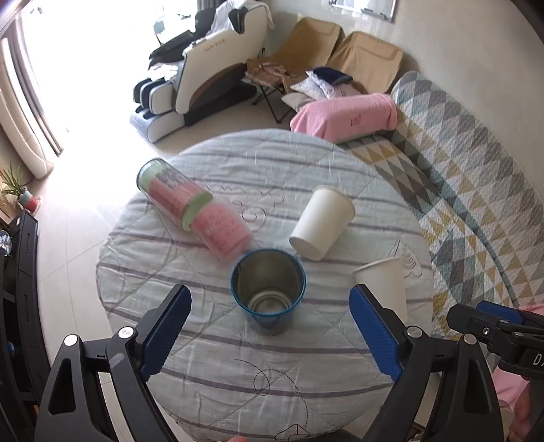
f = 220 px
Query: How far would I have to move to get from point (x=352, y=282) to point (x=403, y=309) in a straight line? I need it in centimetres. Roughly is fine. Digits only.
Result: 9
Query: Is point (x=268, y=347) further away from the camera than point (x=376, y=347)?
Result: Yes.
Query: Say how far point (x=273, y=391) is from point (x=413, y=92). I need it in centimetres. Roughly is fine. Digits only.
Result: 139
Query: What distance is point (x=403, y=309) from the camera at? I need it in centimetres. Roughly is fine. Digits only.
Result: 23
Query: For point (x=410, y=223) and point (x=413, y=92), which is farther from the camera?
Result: point (x=413, y=92)
